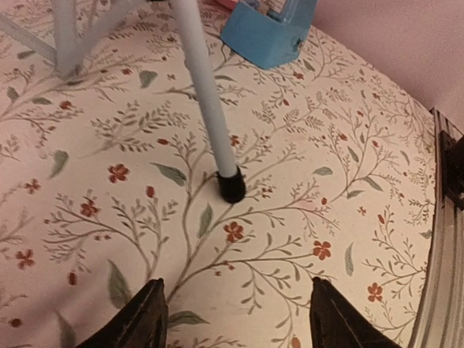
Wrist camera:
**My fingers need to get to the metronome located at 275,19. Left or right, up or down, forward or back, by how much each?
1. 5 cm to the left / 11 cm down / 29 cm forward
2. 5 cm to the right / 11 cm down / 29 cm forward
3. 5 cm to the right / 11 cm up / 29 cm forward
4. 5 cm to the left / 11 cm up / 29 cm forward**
3.

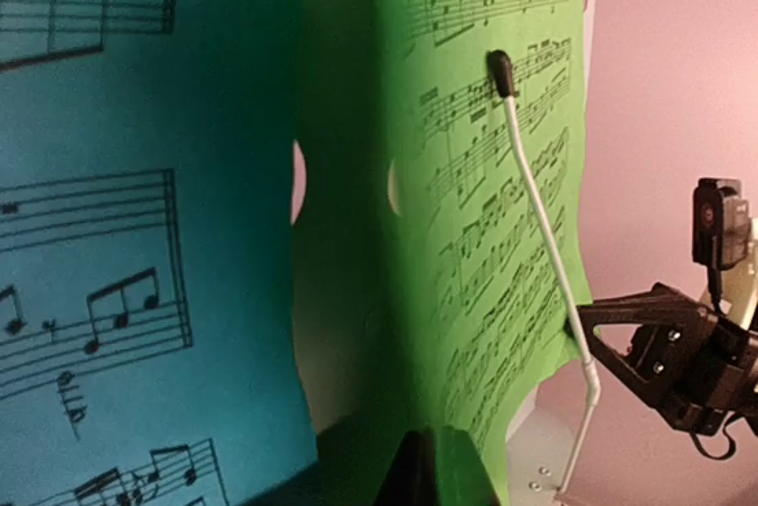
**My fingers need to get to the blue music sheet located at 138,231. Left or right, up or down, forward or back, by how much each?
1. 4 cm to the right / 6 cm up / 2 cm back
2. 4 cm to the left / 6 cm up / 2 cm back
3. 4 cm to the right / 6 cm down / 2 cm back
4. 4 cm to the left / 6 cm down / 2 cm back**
2.

